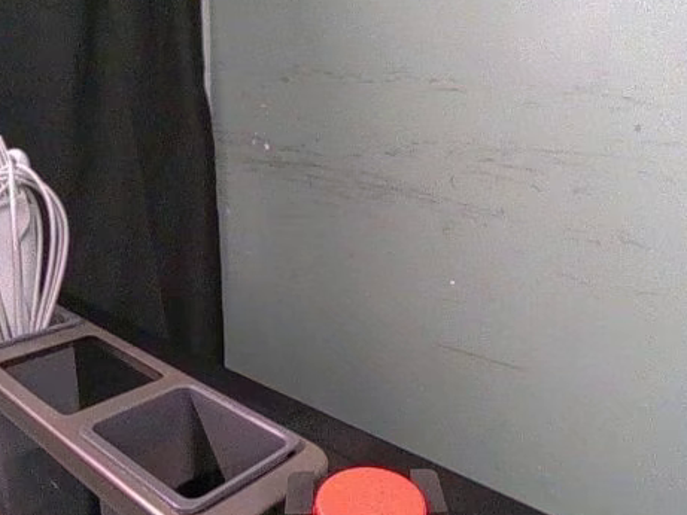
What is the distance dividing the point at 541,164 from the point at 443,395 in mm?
326

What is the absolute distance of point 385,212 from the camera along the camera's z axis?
772mm

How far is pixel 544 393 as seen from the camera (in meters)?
0.697

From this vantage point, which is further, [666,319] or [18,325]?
[666,319]

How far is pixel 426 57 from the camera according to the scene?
693mm

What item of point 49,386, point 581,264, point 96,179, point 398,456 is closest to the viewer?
point 49,386

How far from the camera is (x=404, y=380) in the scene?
81.2cm

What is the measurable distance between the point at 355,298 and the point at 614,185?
369 mm

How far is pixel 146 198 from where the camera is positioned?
2.995 ft

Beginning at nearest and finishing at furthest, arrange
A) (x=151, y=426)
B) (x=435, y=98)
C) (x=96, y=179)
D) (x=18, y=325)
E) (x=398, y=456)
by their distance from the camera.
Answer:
(x=151, y=426) → (x=18, y=325) → (x=398, y=456) → (x=435, y=98) → (x=96, y=179)

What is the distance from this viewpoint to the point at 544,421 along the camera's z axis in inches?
27.69

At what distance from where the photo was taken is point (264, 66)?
838 millimetres

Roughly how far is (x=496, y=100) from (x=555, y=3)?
108 millimetres

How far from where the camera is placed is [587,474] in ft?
2.251

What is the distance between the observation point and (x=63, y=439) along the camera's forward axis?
0.195 meters

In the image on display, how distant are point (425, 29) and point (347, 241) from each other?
0.950 feet

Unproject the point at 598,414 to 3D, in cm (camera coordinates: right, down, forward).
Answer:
(28.7, 17.8, 66.4)

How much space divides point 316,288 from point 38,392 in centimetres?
62.7

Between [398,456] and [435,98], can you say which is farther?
[435,98]

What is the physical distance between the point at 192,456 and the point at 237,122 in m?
0.724

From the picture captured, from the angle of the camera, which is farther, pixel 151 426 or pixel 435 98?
pixel 435 98

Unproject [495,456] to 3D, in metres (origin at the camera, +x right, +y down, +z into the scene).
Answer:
(0.195, 0.256, 0.752)

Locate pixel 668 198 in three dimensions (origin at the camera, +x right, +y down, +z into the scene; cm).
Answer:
(31.5, -5.7, 58.0)
